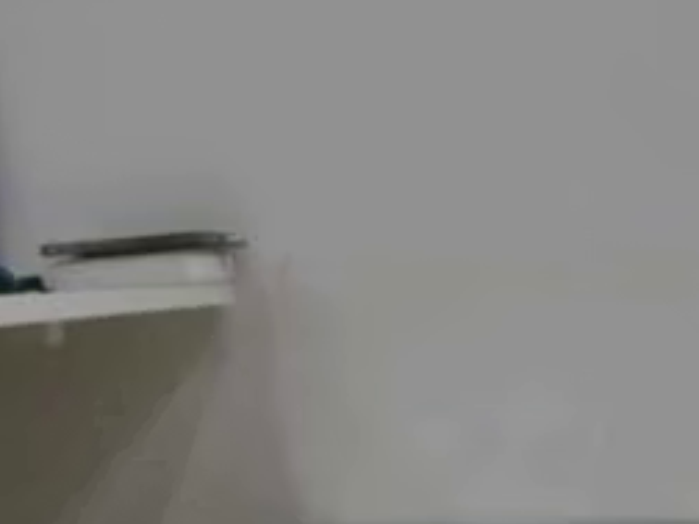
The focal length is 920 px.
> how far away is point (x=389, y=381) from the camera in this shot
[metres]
0.723 metres.
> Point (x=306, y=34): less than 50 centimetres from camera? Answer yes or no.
No.
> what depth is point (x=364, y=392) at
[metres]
0.729 metres.
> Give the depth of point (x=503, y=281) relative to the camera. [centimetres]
69.6 centimetres.
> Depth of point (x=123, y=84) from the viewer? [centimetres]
80.4 centimetres.
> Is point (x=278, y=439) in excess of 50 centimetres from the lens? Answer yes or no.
Yes.
